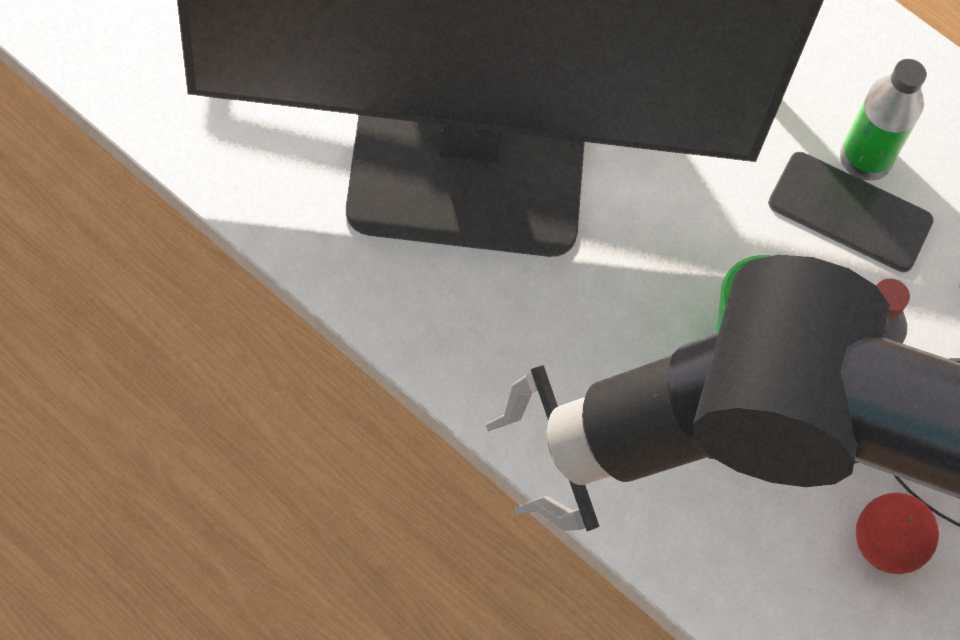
> Determine whether the surface at (823, 13) is located at a distance greater than 0.9 m from the camera. (Y/N)
Y
> checking depth order, the monitor @ (499, 85) or the surface at (825, 423) nearer the camera?
surface at (825, 423)
> How much deeper does the surface at (796, 183) sit in the image than the surface at (587, 434) in metres?
0.53
> What's the length of the vector from the surface at (694, 495) to the monitor @ (499, 85) in metres?
0.40
> Estimate the distance from the camera to the bottle @ (884, 121). Report lengths in metres.
1.71
> Let me check the distance from the bottle @ (884, 121) to the phone @ (851, 211). Report lengths in metres.
0.10
> Could you check if the phone @ (851, 211) is closer to the camera than 3.2 m? (Y/N)
Y
